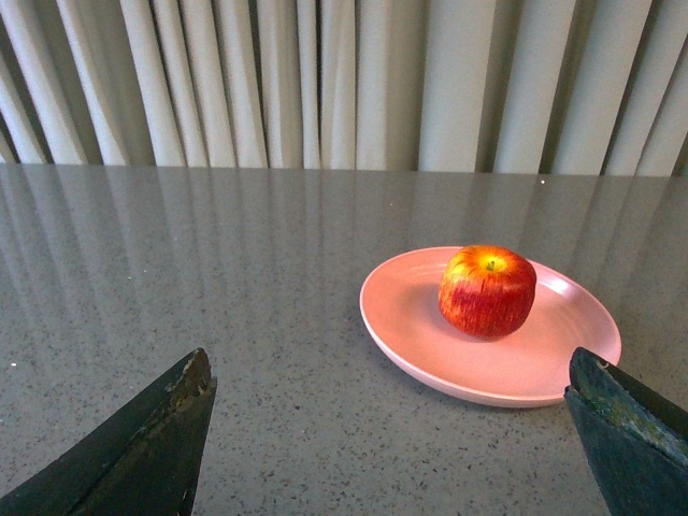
Teleop check: in the wrist view, should I jog up or down to line up with the plate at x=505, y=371, and how far? Answer in a sentence.
=> On the wrist cam picture, the plate is away from where the fingers aim, vertically, by 15.3 centimetres down.
Which way is the plate from the gripper, left or right? Answer in a sentence.
=> With the gripper as reference, the plate sits to the right.
How far ahead of the fingertips is the plate, measured along the gripper's pointing direction? Answer in a sentence.
=> The along-axis distance from the fingertips to the plate works out to 15.2 centimetres.
Sideways, where's the apple compared to the fingertips? Answer in a sentence.
=> The lateral offset of the apple from the gripper fingertips is 9.2 centimetres right.
